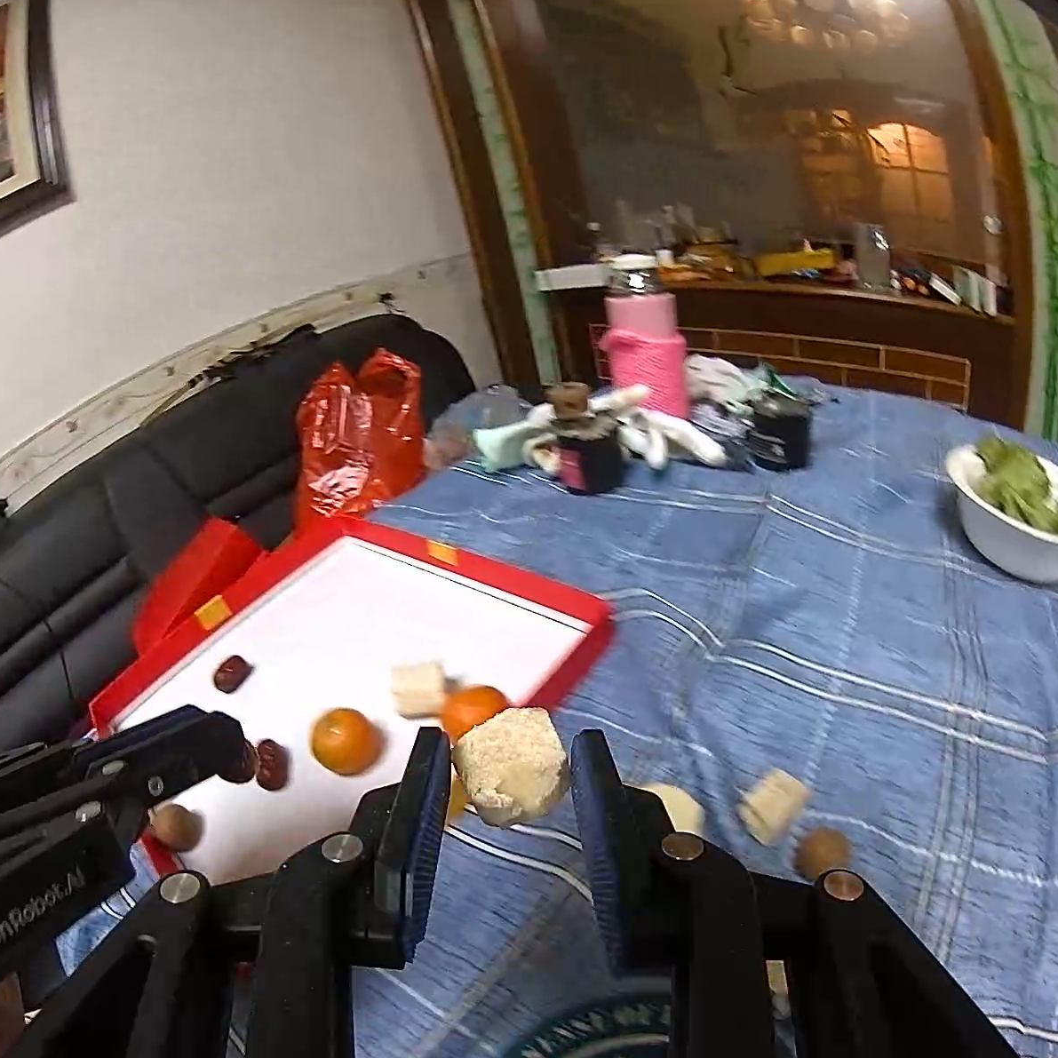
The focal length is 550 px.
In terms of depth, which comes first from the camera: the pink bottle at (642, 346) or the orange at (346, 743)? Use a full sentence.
In this photo, of the pink bottle at (642, 346) and the orange at (346, 743), the one closer to the camera is the orange.

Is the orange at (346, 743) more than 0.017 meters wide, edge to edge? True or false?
true

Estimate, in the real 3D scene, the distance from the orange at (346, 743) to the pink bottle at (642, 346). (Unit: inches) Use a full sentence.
In the real scene, the orange at (346, 743) and the pink bottle at (642, 346) are separated by 17.4 inches, point to point.

